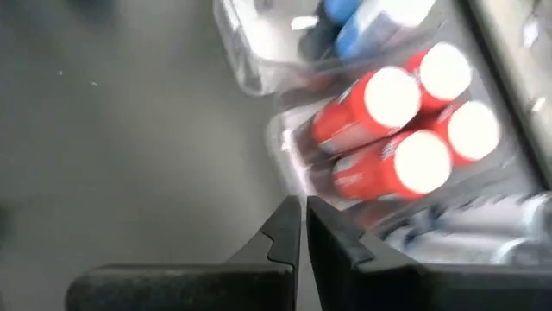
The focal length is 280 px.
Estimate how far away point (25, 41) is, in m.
0.311
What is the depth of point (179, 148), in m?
0.331
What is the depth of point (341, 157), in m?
0.364
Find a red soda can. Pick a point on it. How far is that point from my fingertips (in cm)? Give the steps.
Where the fingertips would meet: pixel (303, 205), depth ≈ 10.9 cm
Red soda can: pixel (440, 67), depth ≈ 28.4 cm
Forward = object depth − fingertip depth = 28.4 − 10.9 = 17.5 cm
Right of the fingertips ≈ 15.8 cm
Down from the fingertips ≈ -11.0 cm
Straight-line distance = √(forward² + right² + down²) = √(17.5² + 15.8² + (-11.0)²) = 26.0 cm
